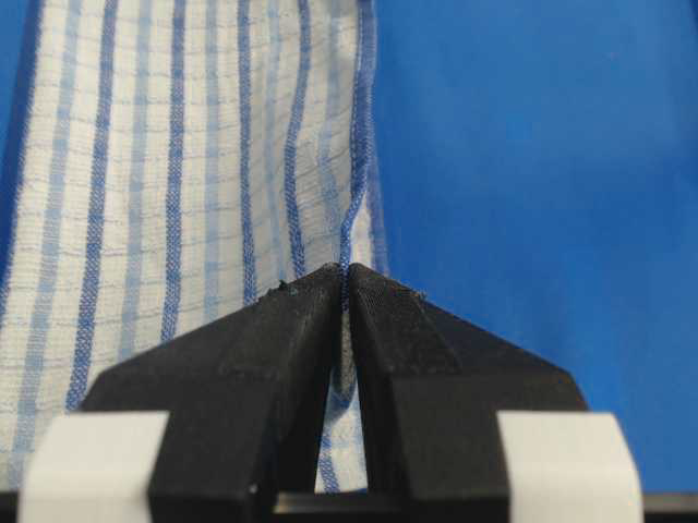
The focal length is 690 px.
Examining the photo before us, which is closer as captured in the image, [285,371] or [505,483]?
[505,483]

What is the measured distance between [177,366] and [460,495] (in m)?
0.043

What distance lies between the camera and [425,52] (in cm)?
31.5

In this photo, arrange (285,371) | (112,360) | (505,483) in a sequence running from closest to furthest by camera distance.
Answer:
(505,483)
(285,371)
(112,360)

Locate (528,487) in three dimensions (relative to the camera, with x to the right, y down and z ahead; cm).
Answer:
(1.9, 2.3, 6.9)

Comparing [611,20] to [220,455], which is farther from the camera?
[611,20]

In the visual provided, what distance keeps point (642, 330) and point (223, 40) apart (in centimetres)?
20.9

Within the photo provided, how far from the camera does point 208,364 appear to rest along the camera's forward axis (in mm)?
96

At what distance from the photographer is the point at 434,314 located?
0.121 meters

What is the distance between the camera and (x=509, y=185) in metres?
0.297

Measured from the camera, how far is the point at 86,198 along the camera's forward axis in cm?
24.4

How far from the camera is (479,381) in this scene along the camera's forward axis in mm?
88

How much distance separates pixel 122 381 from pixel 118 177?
17.9 centimetres

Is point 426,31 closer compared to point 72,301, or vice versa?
point 72,301

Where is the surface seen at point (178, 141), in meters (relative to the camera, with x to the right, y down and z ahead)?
(-0.060, -0.044, 0.262)

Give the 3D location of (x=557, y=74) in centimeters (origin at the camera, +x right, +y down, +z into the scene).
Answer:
(10.6, -8.8, 33.1)

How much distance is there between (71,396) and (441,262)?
0.467ft

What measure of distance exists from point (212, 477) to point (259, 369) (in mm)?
25

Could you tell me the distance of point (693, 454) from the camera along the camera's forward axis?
26.5 centimetres

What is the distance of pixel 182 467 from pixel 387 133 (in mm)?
234

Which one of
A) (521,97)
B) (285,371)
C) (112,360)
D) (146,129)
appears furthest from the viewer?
(521,97)

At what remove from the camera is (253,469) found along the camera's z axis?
0.243ft

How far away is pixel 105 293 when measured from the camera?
23.3 cm
